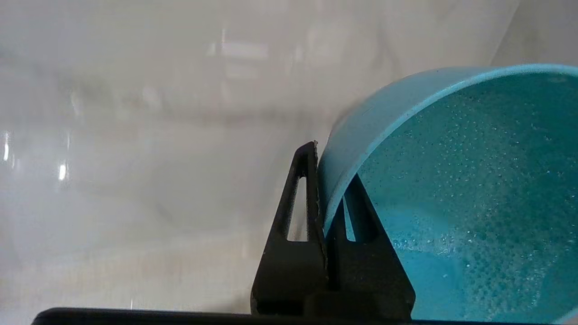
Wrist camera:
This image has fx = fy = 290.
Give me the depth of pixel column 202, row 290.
18.0 inches

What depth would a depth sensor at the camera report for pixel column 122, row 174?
16.5 inches

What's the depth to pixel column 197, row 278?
18.6 inches

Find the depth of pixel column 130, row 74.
14.7 inches

